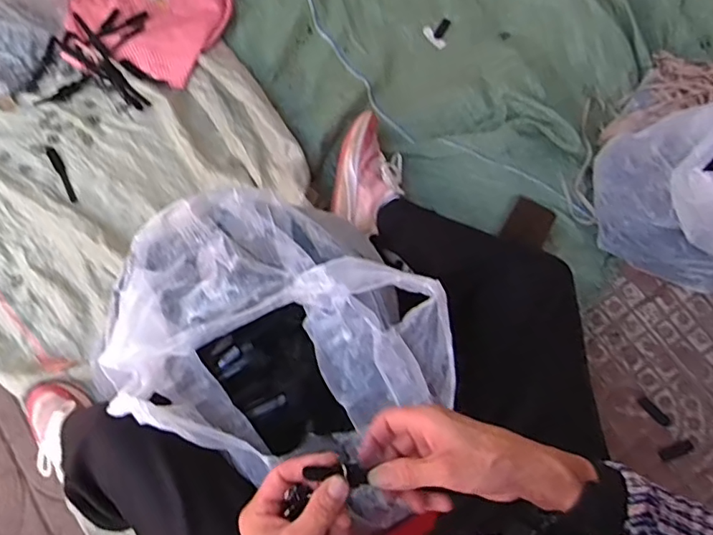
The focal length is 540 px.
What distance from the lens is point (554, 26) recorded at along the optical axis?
1.121 meters

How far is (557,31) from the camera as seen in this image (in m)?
1.126

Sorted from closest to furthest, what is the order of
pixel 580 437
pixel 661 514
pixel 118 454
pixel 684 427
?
1. pixel 661 514
2. pixel 118 454
3. pixel 580 437
4. pixel 684 427

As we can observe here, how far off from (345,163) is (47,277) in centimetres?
57.2

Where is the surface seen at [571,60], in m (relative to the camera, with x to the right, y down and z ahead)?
(0.438, -0.423, 1.131)

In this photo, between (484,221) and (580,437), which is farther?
(484,221)

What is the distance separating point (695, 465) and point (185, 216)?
93.2 centimetres

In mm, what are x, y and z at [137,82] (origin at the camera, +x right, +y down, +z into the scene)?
(-438, -369, 1056)

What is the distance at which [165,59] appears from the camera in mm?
1058

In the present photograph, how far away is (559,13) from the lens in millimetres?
1121

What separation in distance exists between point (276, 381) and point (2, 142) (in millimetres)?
815

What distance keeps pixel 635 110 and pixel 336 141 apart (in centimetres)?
58.1

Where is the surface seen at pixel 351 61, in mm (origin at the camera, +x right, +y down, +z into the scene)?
(-12, -423, 1108)

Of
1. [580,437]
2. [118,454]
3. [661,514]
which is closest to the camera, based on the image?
[661,514]

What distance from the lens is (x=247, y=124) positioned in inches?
39.68

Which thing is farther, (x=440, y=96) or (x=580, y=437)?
(x=440, y=96)

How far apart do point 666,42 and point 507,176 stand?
51.0 centimetres

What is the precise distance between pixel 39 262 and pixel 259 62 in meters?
0.575

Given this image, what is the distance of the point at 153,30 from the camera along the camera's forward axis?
3.536ft

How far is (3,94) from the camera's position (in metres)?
1.033

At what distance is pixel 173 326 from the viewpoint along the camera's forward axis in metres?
0.553

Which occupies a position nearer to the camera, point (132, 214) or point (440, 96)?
point (132, 214)

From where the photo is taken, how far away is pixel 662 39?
1.199 metres
